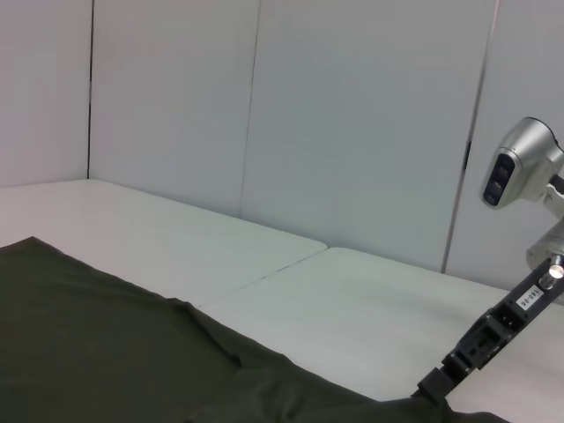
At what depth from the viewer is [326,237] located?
0.931 meters

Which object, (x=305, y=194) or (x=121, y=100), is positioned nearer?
(x=305, y=194)

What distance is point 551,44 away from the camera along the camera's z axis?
71.1 cm

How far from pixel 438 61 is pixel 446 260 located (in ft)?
0.978

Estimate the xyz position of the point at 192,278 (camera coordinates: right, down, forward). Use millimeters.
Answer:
(-107, 82, 685)

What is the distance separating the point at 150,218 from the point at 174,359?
0.483 metres

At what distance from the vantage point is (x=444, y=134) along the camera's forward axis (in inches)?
31.47

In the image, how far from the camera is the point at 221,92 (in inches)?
38.99

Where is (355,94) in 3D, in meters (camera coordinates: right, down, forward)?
(0.126, -0.192, 0.859)

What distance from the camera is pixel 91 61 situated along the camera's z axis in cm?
111.8

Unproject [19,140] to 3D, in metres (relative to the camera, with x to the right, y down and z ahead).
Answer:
(-0.479, -0.139, 1.013)

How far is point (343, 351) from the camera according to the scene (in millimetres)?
541

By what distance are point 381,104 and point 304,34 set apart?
0.578 ft

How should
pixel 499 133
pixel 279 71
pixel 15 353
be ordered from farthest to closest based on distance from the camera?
pixel 279 71 > pixel 499 133 > pixel 15 353

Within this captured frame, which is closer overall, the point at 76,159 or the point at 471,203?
the point at 471,203

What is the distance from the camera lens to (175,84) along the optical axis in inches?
40.80

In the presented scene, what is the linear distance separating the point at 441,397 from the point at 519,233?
0.413 metres

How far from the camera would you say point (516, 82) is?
738 millimetres

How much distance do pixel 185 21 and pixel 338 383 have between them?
0.762 m

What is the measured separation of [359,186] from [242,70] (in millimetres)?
298

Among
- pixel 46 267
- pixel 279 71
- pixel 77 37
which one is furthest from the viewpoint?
pixel 77 37

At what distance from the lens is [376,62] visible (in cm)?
83.1
